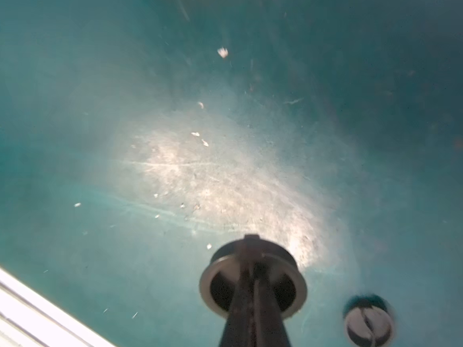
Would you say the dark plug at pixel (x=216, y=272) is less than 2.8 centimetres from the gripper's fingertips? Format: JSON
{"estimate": true}
